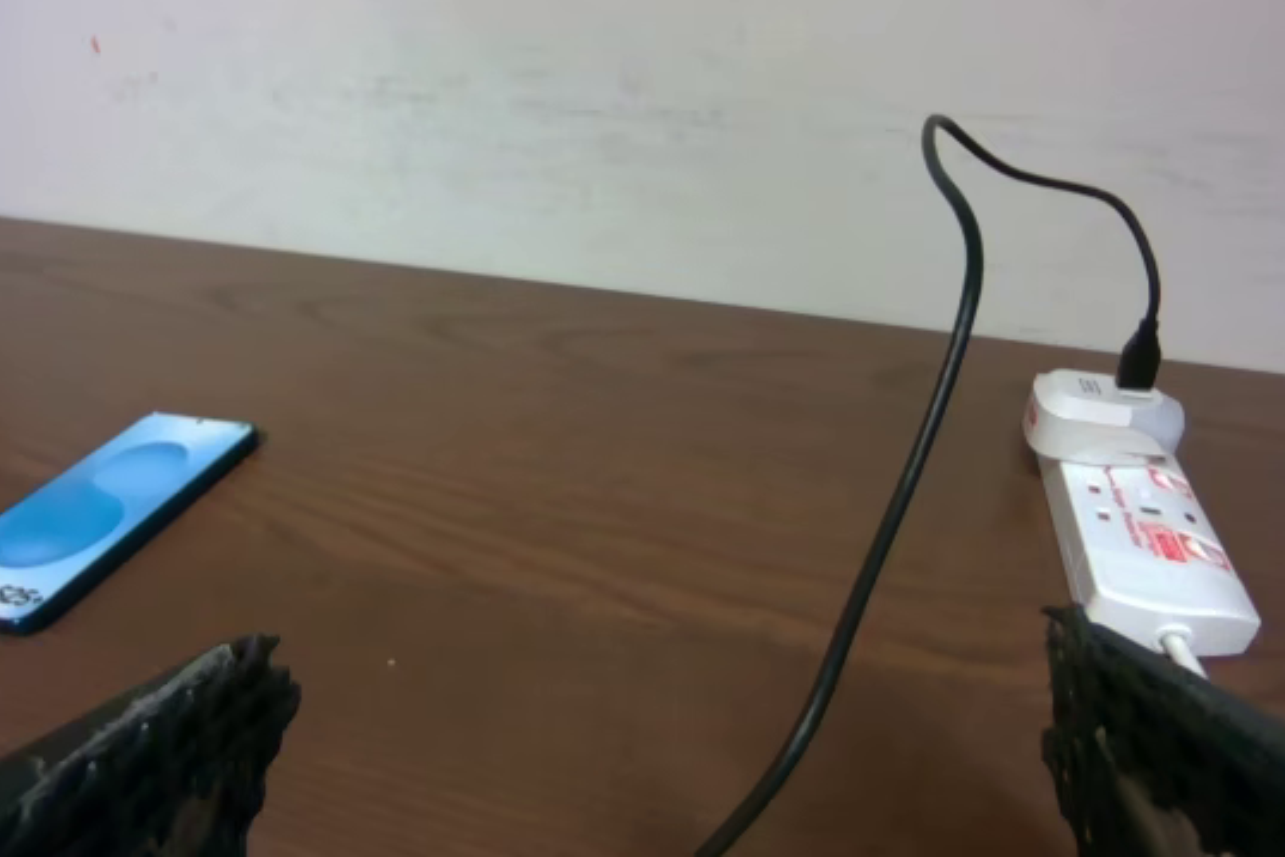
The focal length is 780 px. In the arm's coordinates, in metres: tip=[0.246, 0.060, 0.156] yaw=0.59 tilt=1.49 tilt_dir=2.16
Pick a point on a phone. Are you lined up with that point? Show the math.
Phone: at (29, 561)
Where the gripper would land, going straight down: below the image
Error right in the image ≈ -0.274 m
Error up in the image ≈ 0.198 m
Image right, in the arm's axes = (cos(yaw), sin(yaw)) = (cos(0.59), sin(0.59)) = (0.831, 0.556)
Image up, in the arm's axes = (-sin(yaw), cos(yaw)) = (-0.556, 0.831)
Move = error right · image right + error up · image up = -0.274 · (0.831, 0.556) + 0.198 · (-0.556, 0.831) = (-0.338, 0.012) m
Goal = tip + move = (0.246, 0.060) + (-0.338, 0.012) = (-0.092, 0.072) m
Distance to move = √((-0.338)² + 0.012²) = 0.338 m
Lined up (within 0.02 m)? 0.338 ≥ 0.02, so no
